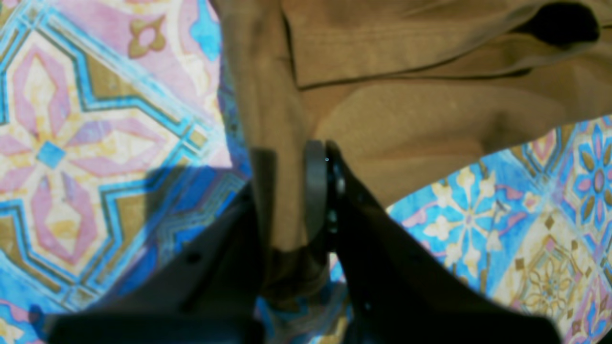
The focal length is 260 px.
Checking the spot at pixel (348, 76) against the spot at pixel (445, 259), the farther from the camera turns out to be the spot at pixel (445, 259).
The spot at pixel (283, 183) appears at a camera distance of 3.7 inches.
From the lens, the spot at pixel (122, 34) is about 3.9 inches away.
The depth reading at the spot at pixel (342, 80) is 4.4 inches.
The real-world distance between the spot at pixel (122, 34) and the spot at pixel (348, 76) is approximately 3.6 inches.
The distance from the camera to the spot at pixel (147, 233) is 4.1 inches.
